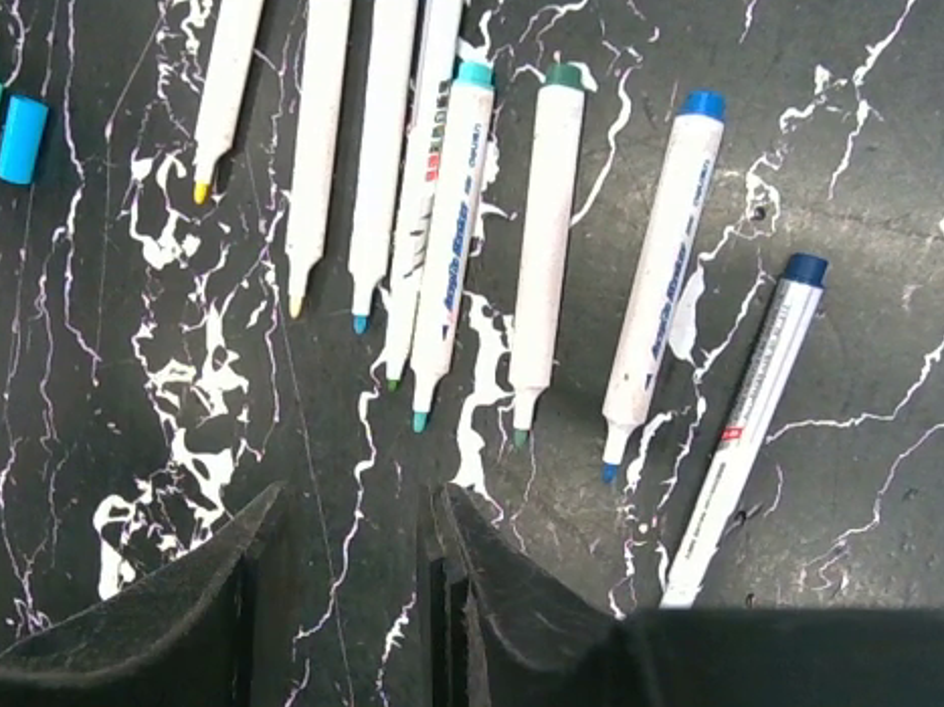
Give the along-axis distance from the fingertip plane to the blue cap at (702, 104). Give it in inches.

4.3

Would a 5.3 inches advance of the TCP along its approach vector fall short of the white pen at (791, 312)? Write 1 for yes and 0 for no.

0

Given the gripper's current pointing direction, how far ahead of the fingertips is the white barrel at (556, 124) in inches?

4.8

Is my end effector aligned on the white barrel at (556, 124) inside 1 inch? Write 1 for yes and 0 for no.

0

Q: lateral offset of the white pen at (791, 312) from the end effector's fingertips. Give it in inches.

right by 4.5

is the gripper right of the blue cap at (702, 104)
Write 1 for yes and 0 for no.

0

